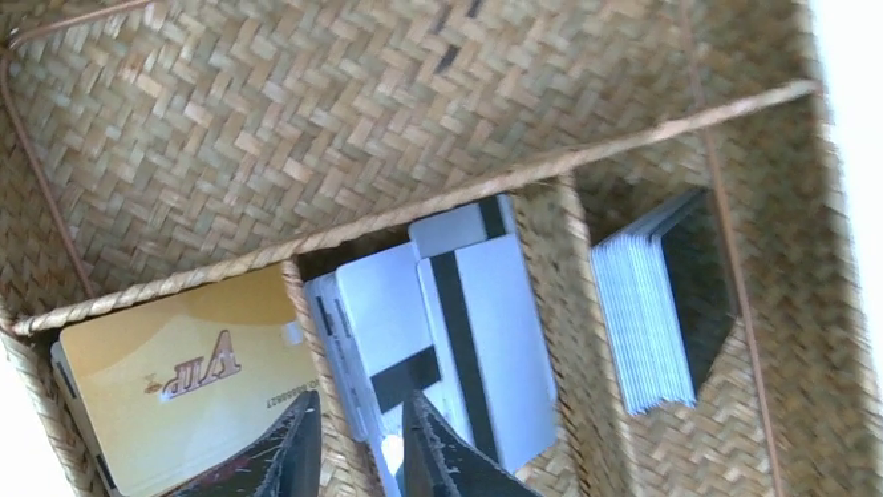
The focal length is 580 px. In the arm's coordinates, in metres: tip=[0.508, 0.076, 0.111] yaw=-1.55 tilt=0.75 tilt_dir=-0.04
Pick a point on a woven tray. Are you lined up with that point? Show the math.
Woven tray: at (171, 145)
Spot straight below the gripper: (358, 376)
Gap right in the picture ~ -0.068 m
Gap up in the picture ~ 0.077 m
Picture right, in the arm's axes = (cos(yaw), sin(yaw)) = (cos(-1.55), sin(-1.55)) = (0.021, -1.000)
Picture up, in the arm's axes = (-sin(yaw), cos(yaw)) = (1.000, 0.021)
Move = gap right * picture right + gap up * picture up = -0.068 * (0.021, -1.000) + 0.077 * (1.000, 0.021) = (0.076, 0.070) m
Goal = tip + move = (0.508, 0.076) + (0.076, 0.070) = (0.584, 0.146) m
Length of the move = sqrt(0.076**2 + 0.070**2) = 0.103 m
Lined up (within 0.02 m)? 0.103 >= 0.02, so no
